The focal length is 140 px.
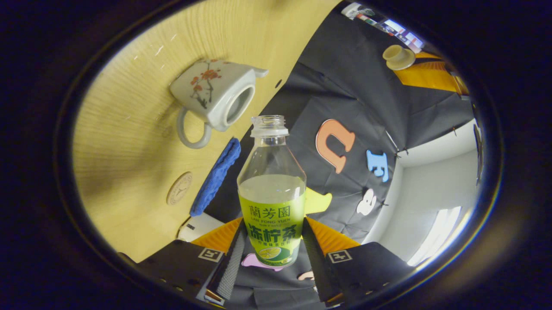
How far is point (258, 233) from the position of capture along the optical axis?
10.4 centimetres

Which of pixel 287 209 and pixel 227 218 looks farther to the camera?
pixel 227 218

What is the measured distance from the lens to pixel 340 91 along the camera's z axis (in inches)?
35.30

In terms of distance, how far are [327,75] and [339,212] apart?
1100mm

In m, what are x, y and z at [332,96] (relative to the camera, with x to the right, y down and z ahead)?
(0.406, -0.515, 0.867)

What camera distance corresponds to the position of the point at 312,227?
108 millimetres

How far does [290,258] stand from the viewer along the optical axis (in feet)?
0.374

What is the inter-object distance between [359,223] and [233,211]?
37.44 inches

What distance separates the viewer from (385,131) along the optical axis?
1.062 m

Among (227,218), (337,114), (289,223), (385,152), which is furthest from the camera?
(385,152)

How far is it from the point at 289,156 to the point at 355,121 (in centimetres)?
105.7

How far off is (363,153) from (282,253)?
1.045 m

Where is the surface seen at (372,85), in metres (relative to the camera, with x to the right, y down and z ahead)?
(0.597, -0.518, 0.598)

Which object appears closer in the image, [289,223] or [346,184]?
[289,223]

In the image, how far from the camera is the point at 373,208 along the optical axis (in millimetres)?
913

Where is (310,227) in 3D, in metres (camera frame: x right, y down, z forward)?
(0.030, 0.072, 0.110)

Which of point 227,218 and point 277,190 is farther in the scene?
point 227,218

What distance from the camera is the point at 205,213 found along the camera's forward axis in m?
0.510

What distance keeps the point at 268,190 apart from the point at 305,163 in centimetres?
65.1

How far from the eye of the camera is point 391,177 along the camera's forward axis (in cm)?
104.5

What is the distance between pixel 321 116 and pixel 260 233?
84.1cm

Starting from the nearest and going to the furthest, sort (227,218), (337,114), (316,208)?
(227,218) < (316,208) < (337,114)

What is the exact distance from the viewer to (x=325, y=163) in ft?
2.540
